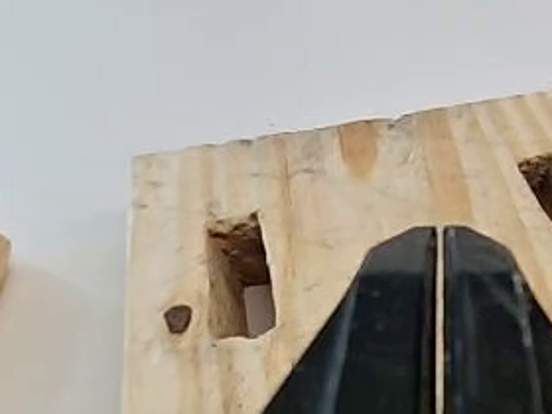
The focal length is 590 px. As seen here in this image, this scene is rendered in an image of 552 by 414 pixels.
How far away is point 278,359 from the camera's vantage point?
133mm

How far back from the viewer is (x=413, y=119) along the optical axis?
0.603 feet

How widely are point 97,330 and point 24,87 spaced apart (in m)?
0.128

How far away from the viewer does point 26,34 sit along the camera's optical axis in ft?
0.966

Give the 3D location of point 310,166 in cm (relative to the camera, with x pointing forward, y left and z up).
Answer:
(17.5, -1.0, 1.2)

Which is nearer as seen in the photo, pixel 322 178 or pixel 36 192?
pixel 322 178

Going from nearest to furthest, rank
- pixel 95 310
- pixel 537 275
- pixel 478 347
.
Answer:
pixel 478 347 → pixel 537 275 → pixel 95 310

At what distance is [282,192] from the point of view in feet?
0.554

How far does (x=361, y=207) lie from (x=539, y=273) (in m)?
0.050

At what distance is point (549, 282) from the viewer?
5.31 inches

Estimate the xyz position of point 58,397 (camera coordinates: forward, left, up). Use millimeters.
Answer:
(166, 51, -46)

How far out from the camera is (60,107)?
0.254 meters

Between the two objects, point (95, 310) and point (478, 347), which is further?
point (95, 310)

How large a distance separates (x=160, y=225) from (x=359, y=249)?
5.2cm

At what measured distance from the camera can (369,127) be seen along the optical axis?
184mm

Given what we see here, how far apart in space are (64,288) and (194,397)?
0.075 metres

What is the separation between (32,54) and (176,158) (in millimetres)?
131

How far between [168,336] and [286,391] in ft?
0.261

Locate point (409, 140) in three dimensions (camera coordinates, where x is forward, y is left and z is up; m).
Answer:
(0.177, -0.040, 0.020)

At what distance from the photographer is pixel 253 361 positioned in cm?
13.4

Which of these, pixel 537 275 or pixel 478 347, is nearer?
pixel 478 347

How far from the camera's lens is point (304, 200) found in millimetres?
165

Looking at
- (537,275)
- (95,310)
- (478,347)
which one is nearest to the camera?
(478,347)
